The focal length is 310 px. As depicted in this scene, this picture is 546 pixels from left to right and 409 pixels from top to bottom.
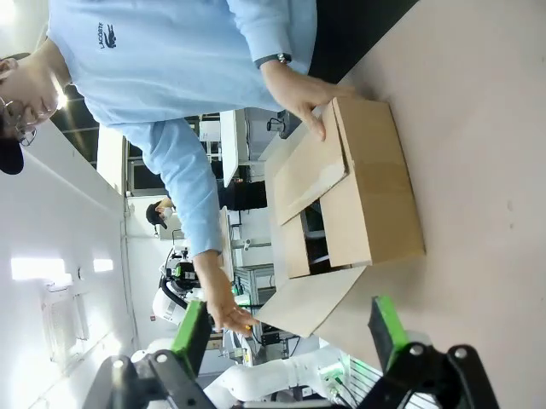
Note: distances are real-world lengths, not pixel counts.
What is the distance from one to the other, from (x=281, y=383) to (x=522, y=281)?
0.80 meters

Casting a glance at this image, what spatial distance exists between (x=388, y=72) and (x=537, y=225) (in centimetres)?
33.3

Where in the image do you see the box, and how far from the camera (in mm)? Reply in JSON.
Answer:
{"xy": [367, 196], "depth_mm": 410}

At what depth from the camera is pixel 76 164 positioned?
2852 millimetres

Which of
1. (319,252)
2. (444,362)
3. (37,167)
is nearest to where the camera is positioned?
(444,362)

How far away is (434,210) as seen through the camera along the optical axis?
0.39 m

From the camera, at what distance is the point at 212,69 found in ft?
1.80

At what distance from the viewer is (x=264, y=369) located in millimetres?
860

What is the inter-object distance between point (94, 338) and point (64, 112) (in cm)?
382.0

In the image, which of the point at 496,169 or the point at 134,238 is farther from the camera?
the point at 134,238

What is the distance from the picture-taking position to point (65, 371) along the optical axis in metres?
2.13

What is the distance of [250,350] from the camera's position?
227.3 centimetres

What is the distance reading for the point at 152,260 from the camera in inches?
184.74

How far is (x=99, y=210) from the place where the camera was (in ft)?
11.60

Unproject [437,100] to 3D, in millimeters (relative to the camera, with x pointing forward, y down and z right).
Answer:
(356, -150, 220)

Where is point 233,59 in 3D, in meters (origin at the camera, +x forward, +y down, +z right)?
(0.529, -0.286, -0.076)

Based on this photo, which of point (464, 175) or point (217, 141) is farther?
point (217, 141)

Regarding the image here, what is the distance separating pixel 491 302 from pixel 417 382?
303mm
